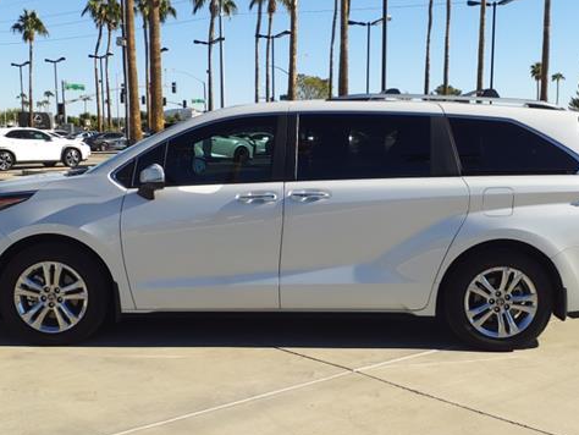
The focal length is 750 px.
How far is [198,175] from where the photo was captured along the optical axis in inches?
208

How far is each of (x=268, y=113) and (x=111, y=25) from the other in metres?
64.2

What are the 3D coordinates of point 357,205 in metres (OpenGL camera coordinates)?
(0.46, 0.08, -5.12)

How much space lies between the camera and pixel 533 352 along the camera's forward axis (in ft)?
17.1

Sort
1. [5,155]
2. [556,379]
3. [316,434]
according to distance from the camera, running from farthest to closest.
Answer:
1. [5,155]
2. [556,379]
3. [316,434]

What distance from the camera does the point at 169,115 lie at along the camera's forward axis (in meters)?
43.9

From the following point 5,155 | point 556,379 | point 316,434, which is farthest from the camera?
point 5,155

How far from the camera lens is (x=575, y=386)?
452 cm

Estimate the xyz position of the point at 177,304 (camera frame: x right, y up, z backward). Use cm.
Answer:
(-78, -61, -527)

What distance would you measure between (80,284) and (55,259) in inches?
9.4

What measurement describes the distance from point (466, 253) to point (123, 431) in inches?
102

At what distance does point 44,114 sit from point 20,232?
2813 inches

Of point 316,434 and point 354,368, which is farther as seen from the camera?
point 354,368

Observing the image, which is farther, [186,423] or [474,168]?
[474,168]

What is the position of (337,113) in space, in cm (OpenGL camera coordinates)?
(34, 73, -531)

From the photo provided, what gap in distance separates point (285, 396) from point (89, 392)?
1172mm

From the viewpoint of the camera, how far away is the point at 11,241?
17.3ft

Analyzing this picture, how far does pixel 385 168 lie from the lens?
17.2 ft

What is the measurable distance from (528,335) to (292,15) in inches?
1175

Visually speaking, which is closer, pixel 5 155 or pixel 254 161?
pixel 254 161

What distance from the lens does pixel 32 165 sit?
30.8m

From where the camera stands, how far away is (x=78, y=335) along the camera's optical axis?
17.5 feet

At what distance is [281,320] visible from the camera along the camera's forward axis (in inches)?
237
